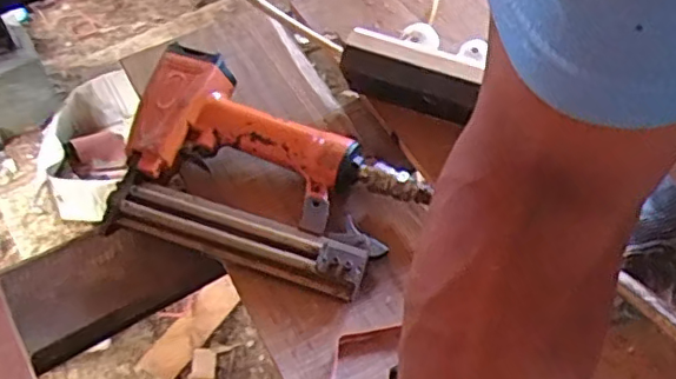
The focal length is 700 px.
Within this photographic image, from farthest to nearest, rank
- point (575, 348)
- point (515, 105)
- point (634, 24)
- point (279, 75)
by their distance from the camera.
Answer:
point (279, 75) → point (575, 348) → point (515, 105) → point (634, 24)

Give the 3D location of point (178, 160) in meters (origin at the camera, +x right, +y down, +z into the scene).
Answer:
(-0.134, -0.024, 0.592)

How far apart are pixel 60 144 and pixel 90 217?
0.938 ft

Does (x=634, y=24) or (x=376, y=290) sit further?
(x=376, y=290)

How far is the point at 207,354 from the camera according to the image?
4.578ft

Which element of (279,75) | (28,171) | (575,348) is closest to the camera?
(575,348)

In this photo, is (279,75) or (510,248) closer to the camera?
(510,248)

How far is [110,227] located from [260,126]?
0.146 meters

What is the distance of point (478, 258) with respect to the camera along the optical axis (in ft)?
0.950

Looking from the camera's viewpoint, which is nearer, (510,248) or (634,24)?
(634,24)

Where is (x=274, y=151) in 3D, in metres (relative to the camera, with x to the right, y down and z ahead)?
(-0.052, -0.032, 0.580)

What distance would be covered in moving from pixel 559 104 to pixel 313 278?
31.3 centimetres

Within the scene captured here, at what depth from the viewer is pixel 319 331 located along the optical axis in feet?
1.697

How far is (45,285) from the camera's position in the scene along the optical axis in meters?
0.552

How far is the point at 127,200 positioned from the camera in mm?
556

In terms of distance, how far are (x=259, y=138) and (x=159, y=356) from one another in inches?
38.94

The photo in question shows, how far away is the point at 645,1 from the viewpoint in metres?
0.208

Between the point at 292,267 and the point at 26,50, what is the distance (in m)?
1.455

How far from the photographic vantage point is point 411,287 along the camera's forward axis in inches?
12.36

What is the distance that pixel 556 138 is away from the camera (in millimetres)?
253

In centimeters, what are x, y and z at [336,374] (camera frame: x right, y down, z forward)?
(-0.1, 13.0, 49.2)

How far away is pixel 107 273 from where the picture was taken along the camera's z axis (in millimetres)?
563

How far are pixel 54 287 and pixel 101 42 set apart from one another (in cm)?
170.3
